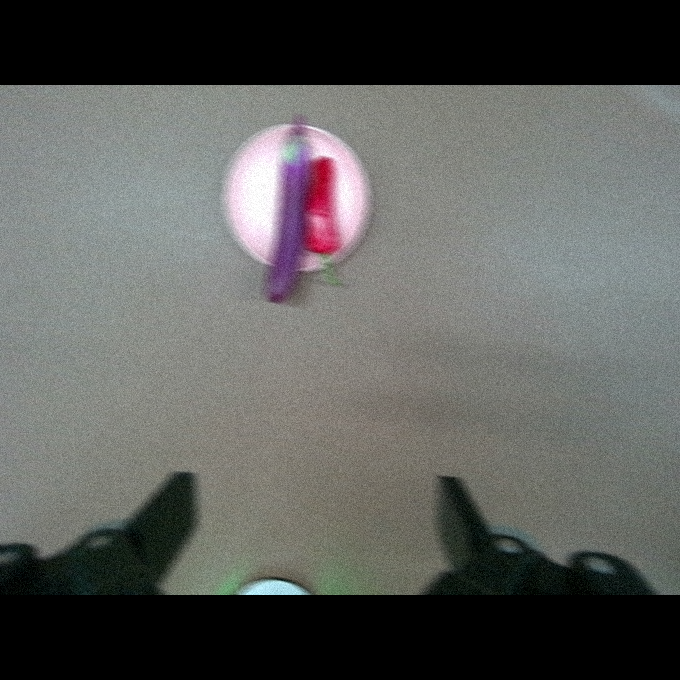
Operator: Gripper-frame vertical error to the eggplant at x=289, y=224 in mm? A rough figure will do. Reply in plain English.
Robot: Go 187 mm up.
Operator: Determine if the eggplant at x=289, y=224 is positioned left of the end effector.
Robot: yes
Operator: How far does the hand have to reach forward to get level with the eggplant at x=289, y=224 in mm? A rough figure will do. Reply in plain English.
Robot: The eggplant at x=289, y=224 is 400 mm ahead.
